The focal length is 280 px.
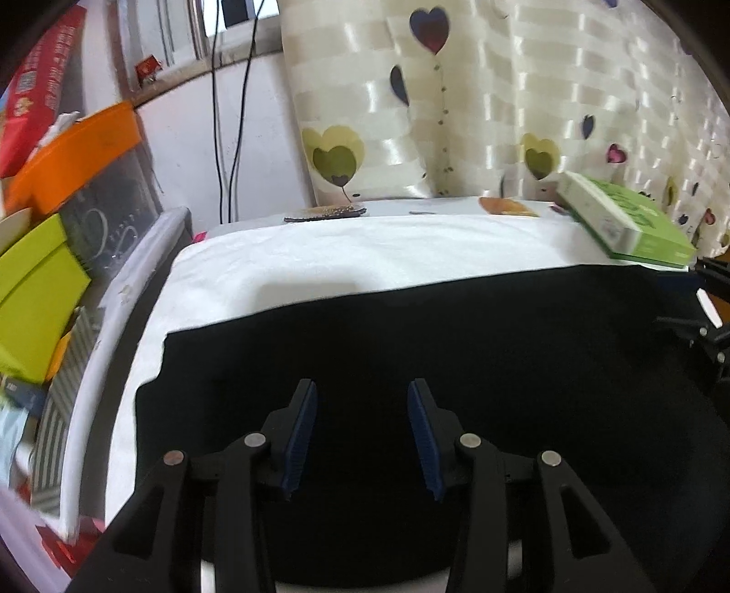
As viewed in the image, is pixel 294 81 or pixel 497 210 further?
pixel 497 210

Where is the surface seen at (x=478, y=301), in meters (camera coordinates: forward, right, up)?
(0.175, 0.079, 0.008)

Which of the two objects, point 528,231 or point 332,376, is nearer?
point 332,376

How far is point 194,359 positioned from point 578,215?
0.41 m

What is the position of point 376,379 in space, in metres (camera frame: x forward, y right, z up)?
(0.145, 0.008, -0.035)

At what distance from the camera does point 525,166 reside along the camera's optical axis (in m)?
0.32

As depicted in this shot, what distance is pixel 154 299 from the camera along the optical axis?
295 mm

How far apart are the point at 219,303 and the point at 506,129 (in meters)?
0.35

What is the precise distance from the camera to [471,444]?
0.07 meters

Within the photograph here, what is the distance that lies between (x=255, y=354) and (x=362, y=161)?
7.82 inches

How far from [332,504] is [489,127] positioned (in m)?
0.34

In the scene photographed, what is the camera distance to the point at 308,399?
3.95 inches

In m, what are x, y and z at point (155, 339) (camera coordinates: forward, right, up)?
(0.171, -0.155, -0.020)

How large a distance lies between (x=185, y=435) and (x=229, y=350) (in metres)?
0.06

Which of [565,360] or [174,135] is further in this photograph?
[174,135]

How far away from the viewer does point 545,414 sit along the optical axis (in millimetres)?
122

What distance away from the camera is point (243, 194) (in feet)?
1.16

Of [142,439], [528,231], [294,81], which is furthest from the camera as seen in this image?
[528,231]

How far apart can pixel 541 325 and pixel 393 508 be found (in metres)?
0.14

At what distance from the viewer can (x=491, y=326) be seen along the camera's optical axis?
0.529 ft

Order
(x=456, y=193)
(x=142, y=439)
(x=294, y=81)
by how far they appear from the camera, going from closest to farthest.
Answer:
(x=142, y=439), (x=294, y=81), (x=456, y=193)

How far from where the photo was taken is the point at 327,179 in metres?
0.26

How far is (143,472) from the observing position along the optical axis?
0.345 ft
